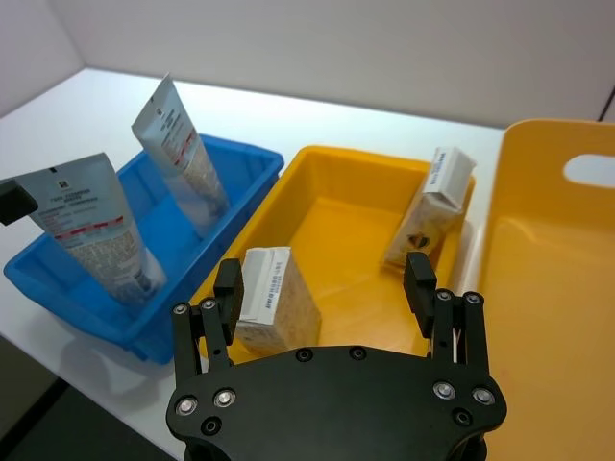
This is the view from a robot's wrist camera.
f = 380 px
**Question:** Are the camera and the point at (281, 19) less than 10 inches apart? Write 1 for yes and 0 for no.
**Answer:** 0

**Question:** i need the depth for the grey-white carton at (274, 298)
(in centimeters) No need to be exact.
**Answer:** Looks like 25 centimeters.

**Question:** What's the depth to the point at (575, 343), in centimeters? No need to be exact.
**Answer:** I'd estimate 30 centimeters.

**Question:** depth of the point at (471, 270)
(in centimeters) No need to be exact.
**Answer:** Estimated at 36 centimeters.

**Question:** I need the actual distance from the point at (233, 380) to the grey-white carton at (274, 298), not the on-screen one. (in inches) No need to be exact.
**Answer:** roughly 5 inches

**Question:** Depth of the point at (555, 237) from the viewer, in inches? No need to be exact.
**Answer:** Around 14 inches.

